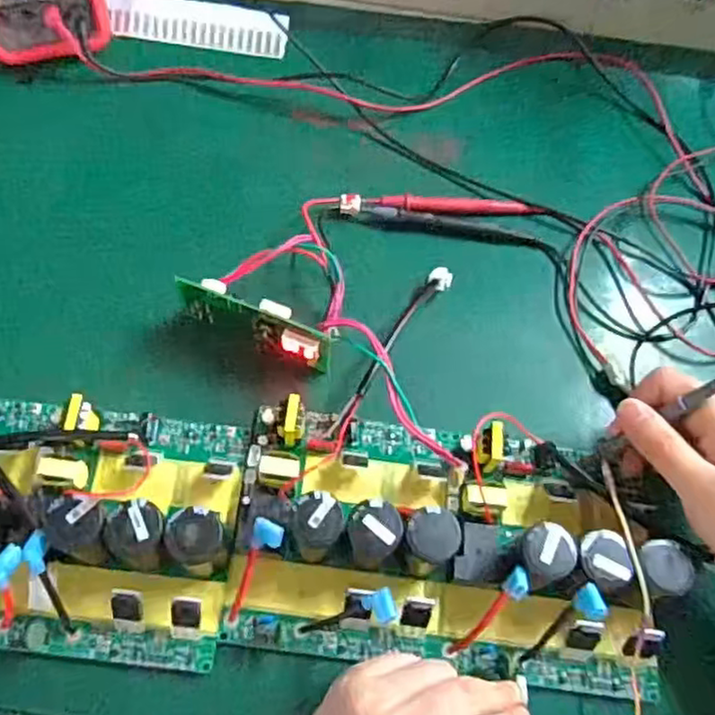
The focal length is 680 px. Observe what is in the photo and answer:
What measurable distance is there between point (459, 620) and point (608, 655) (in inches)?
3.32

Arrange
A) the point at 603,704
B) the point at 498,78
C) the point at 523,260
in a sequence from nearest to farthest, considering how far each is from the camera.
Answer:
1. the point at 603,704
2. the point at 523,260
3. the point at 498,78

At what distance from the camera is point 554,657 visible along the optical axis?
1.267 ft

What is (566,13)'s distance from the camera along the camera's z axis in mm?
546

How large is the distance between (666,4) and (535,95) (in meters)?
0.112

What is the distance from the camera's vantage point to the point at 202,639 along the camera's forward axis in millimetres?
374

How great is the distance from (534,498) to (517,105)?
1.091 feet

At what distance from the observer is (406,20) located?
570 mm

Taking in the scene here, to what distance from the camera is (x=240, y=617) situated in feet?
1.248

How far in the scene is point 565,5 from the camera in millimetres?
542

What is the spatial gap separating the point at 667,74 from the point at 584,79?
0.067 m

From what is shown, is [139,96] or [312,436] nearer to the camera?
[312,436]

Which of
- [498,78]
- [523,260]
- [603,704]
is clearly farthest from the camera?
[498,78]

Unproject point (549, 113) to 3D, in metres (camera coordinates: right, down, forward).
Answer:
(0.159, -0.202, 0.570)

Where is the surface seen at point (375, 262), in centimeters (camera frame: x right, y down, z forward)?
(1.3, -7.0, 50.4)

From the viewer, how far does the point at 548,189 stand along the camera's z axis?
571 mm

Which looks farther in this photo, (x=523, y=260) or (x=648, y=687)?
(x=523, y=260)

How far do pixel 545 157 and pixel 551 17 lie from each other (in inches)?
4.27

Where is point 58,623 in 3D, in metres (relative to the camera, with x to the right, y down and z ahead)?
(-0.163, 0.145, 0.369)

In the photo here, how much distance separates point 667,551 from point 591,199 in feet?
1.009

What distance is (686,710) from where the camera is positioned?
15.32 inches

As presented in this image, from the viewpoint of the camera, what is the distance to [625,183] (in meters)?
0.557

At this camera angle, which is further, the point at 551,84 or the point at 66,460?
the point at 551,84
